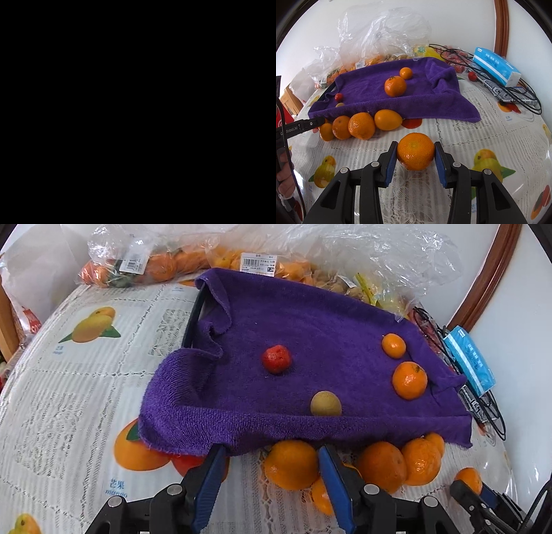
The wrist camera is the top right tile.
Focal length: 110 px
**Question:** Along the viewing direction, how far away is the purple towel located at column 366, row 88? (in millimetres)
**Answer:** 251 millimetres

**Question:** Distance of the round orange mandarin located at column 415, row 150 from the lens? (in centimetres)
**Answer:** 9.6 centimetres

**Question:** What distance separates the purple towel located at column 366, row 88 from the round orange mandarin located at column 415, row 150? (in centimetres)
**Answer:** 23.0 centimetres

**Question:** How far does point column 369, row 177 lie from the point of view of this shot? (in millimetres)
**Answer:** 60 millimetres

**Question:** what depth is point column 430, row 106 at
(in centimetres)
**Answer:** 15.6 centimetres

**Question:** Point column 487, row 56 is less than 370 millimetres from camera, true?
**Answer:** yes

